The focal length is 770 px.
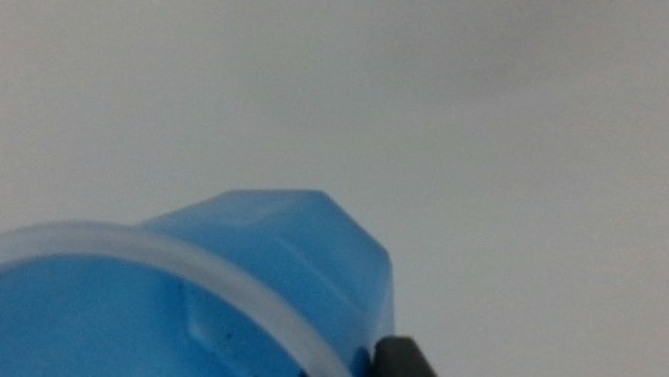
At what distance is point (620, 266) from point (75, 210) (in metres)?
0.164

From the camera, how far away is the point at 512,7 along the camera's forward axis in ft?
0.724

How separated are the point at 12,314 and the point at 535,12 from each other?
15.7 centimetres

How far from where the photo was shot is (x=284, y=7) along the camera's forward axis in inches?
9.05

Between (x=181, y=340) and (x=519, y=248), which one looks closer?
(x=181, y=340)

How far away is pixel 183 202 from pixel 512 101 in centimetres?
10.3

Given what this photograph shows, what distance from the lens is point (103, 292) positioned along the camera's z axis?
17.4cm

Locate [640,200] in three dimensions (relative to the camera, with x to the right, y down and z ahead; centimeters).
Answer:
(8.5, 0.3, 21.9)

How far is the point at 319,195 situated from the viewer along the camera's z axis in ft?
0.758

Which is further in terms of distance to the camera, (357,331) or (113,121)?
(113,121)

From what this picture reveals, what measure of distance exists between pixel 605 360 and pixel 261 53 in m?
0.134

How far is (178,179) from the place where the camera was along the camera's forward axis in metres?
0.237

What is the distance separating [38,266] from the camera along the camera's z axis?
0.587ft

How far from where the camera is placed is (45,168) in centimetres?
24.3

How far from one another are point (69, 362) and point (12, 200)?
100 millimetres

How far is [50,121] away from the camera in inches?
9.52

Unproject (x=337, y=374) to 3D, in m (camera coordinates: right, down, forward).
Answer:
(0.000, 0.025, 0.102)

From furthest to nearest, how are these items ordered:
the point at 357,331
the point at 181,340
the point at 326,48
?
the point at 326,48 > the point at 357,331 > the point at 181,340

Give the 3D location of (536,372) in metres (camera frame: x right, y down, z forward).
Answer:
(0.058, 0.053, 0.225)

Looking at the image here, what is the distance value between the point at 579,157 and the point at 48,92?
0.531 feet

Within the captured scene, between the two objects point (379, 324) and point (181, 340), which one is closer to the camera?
point (181, 340)

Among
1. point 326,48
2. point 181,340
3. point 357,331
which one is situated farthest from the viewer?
point 326,48

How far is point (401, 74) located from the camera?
0.743 ft
